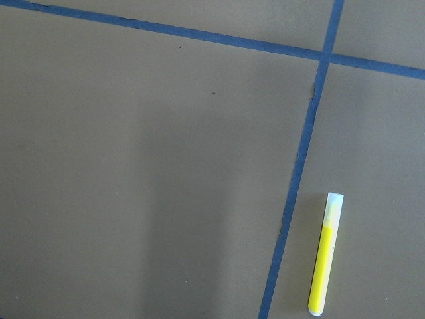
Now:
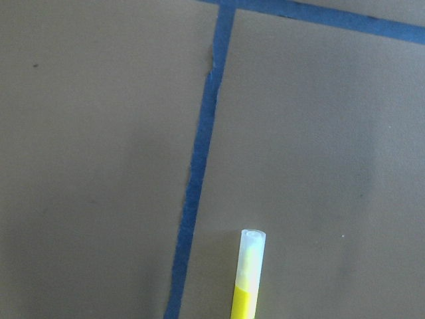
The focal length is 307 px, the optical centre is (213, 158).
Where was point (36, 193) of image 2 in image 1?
[207, 164]
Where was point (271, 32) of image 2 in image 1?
[350, 76]
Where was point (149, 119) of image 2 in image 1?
[275, 123]
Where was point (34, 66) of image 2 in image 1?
[213, 93]
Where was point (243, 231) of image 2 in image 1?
[329, 193]
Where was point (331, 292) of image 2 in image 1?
[385, 236]
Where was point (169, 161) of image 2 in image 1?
[285, 148]
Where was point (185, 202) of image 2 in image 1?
[293, 173]
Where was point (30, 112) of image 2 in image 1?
[209, 118]
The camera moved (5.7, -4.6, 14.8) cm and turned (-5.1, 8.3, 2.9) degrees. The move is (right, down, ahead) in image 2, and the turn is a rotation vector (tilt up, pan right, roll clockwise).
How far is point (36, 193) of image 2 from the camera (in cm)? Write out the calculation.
In image 1: (207, 164)
Lens distortion: small
With the camera's turn undone = (207, 164) rotated by (5.1, -8.3, -2.9) degrees = (162, 138)
Disparity in x = 162 − 36 = 126 px
Pixels from centre = 162 − 213 = -51 px
Depth = (focal length × move right − pixels from centre × move ahead) / disparity = (307 × 5.7 − (-51) × 14.8) / 126 = (1749.9 − (-754.8)) / 126 = 2504.7 / 126 = 19.9 cm
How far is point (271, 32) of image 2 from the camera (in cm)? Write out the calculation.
In image 1: (350, 76)
Lens distortion: small
With the camera's turn undone = (350, 76) rotated by (5.1, -8.3, -2.9) degrees = (298, 45)
Disparity in x = 298 − 271 = 27 px
Pixels from centre = 298 − 213 = 85 px
Depth = (focal length × move right − pixels from centre × move ahead) / disparity = (307 × 5.7 − 85 × 14.8) / 27 = (1749.9 − 1258) / 27 = 491.9 / 27 = 18.2 cm
